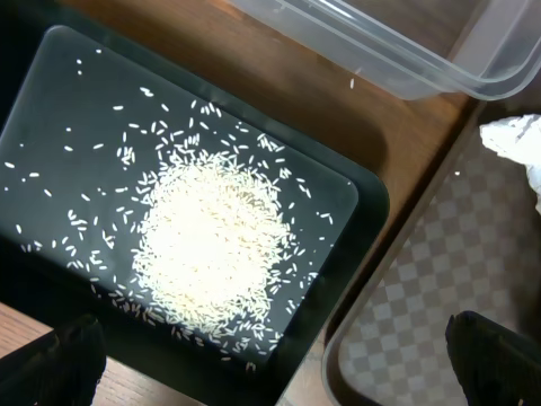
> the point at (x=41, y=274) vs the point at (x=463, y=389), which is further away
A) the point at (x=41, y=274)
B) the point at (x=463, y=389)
A
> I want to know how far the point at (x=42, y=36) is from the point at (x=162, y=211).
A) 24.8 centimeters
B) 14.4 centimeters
B
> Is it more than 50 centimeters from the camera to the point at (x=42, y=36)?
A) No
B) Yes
A
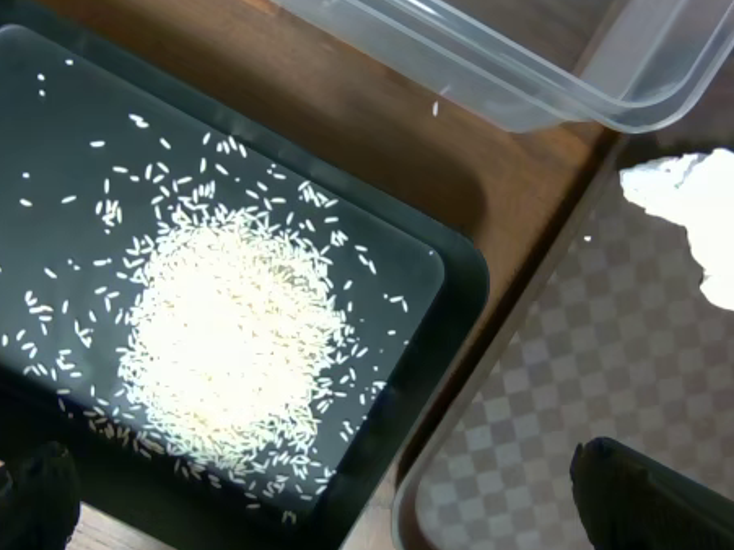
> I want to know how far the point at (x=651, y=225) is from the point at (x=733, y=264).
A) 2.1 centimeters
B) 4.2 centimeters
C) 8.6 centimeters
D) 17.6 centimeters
B
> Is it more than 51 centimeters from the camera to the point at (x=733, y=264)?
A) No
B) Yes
A
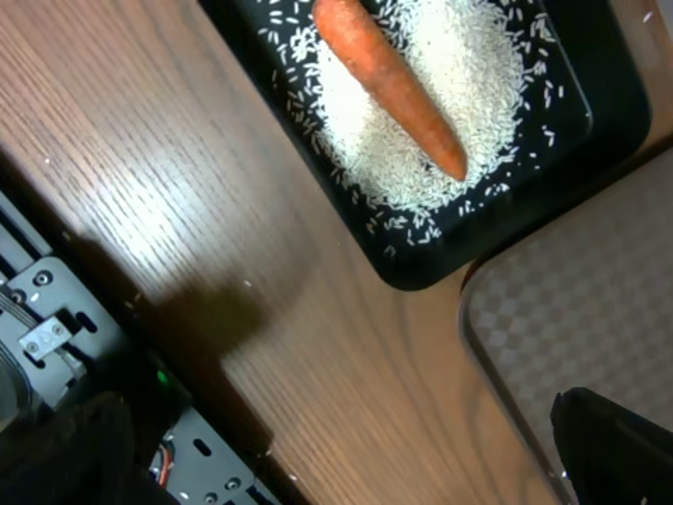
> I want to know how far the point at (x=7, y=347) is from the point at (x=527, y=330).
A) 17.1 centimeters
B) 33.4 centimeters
B
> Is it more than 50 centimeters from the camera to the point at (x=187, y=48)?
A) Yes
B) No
B
